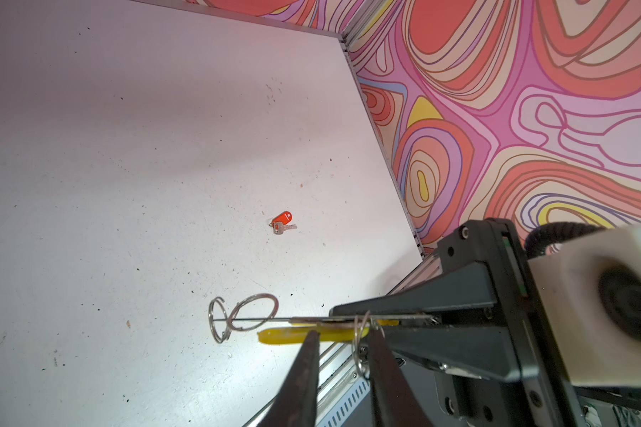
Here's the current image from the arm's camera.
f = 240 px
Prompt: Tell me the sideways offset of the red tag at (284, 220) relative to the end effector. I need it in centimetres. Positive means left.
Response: 11.9

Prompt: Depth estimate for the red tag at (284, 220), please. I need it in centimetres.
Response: 50.3

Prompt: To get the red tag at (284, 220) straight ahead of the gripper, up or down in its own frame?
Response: down

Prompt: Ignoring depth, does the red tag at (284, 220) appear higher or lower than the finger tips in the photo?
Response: higher

